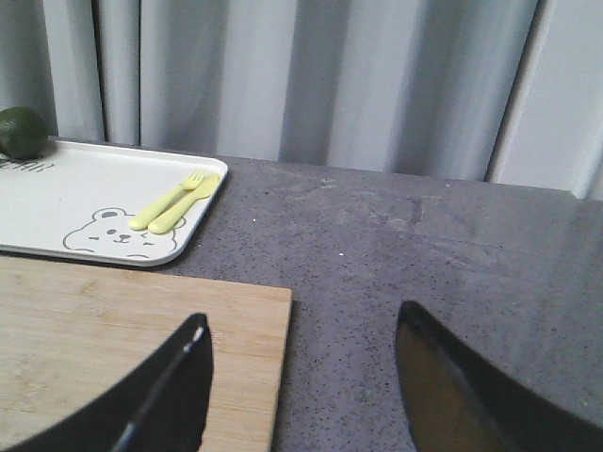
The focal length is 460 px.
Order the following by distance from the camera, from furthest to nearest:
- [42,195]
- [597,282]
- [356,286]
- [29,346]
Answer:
[42,195] → [597,282] → [356,286] → [29,346]

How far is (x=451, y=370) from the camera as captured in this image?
81 millimetres

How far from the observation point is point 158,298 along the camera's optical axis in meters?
0.39

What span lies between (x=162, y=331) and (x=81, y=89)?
0.49 m

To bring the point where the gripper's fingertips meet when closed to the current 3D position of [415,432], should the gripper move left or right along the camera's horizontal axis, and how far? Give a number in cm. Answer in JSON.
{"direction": "right", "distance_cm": 2.2}

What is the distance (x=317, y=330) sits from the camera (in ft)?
1.30

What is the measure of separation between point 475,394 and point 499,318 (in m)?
0.40

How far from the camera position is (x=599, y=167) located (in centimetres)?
67.2

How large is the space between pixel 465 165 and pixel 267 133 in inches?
12.37

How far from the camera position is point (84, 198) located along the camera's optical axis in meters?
0.56

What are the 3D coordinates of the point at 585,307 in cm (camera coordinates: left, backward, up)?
(-28.2, -45.9, -9.1)

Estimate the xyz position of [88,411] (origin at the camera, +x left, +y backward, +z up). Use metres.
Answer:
(0.033, -0.073, -0.031)

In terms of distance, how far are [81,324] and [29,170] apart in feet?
1.10

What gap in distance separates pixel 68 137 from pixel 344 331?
575mm

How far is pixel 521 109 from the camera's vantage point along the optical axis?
0.66 m

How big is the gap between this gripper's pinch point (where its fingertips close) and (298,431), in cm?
22.5

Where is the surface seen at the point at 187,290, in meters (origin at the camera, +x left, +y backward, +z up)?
(0.096, -0.404, -0.065)

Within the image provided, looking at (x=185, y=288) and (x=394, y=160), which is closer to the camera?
(x=185, y=288)

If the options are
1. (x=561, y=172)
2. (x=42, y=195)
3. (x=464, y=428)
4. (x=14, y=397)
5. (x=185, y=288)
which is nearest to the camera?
(x=464, y=428)

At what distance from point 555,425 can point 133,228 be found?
49.1 centimetres

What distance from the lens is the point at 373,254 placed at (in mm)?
511

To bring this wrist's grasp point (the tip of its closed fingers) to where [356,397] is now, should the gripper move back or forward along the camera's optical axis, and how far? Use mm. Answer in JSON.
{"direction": "forward", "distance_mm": 223}

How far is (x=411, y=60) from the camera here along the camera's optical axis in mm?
657

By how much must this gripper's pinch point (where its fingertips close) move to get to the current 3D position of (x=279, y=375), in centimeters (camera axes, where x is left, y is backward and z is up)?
(1.7, -21.7, -8.3)

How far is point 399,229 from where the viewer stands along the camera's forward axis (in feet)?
1.85

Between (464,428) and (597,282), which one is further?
(597,282)

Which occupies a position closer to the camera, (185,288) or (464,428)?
(464,428)
